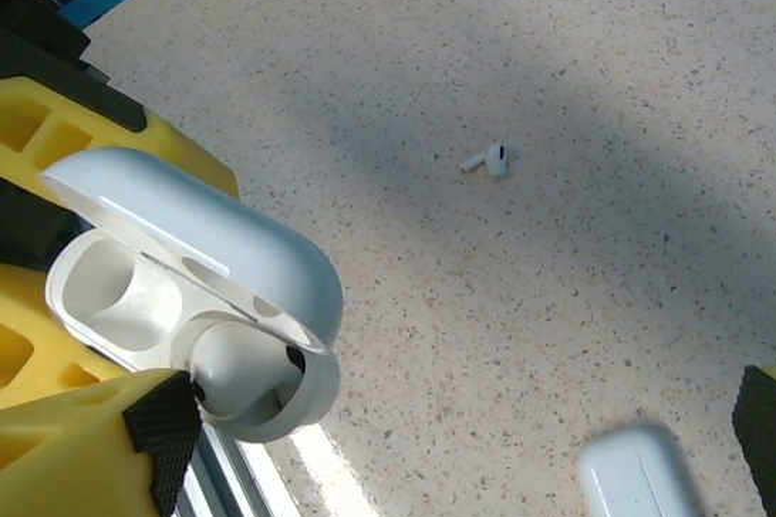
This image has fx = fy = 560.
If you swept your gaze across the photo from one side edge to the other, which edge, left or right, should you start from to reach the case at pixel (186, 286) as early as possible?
left
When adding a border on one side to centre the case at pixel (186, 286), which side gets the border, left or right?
left
